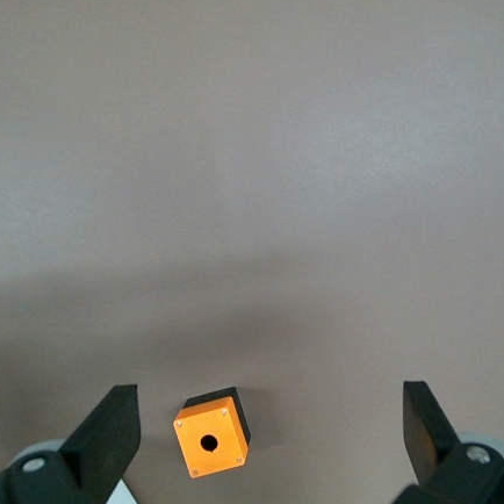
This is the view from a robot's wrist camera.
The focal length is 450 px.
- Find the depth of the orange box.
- 549 mm or so.
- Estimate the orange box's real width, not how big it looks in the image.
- roughly 84 mm
